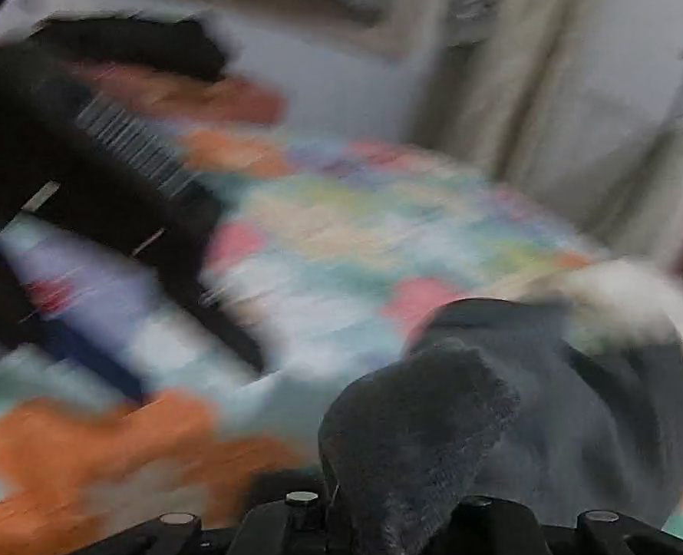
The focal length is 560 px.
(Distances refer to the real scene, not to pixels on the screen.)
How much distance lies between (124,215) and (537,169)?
1.648 meters

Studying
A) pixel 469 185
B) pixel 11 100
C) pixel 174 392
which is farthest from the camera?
pixel 469 185

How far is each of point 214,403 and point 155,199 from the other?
0.203 metres

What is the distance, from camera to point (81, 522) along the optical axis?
0.221 meters

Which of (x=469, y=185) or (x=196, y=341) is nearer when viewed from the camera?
(x=196, y=341)

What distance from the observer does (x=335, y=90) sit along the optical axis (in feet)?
4.681

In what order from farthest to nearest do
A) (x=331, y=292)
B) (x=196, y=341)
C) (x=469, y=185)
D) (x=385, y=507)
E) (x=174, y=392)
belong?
(x=469, y=185) > (x=331, y=292) > (x=196, y=341) > (x=174, y=392) > (x=385, y=507)

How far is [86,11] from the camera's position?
915 millimetres

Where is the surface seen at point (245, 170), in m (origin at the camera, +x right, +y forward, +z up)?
(-0.118, 0.688, 0.132)

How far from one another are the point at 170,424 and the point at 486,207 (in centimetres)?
76.1

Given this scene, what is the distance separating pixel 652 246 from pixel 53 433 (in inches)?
47.14

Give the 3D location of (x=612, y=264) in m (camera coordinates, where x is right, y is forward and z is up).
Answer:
(0.383, 0.751, 0.026)

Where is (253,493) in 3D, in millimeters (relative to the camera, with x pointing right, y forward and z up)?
(-42, 252, -100)

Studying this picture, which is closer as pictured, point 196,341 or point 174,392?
point 174,392

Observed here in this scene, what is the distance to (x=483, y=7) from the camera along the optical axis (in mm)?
1369

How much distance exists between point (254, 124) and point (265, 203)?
40.2 centimetres

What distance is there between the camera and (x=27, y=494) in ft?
0.728

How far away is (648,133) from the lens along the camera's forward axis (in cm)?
143.2

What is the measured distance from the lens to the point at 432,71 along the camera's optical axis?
1604mm

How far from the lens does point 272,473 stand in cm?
26.2

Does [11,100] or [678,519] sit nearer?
[11,100]

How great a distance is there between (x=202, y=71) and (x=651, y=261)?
97.6 centimetres

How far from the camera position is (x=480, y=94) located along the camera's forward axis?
1396 millimetres
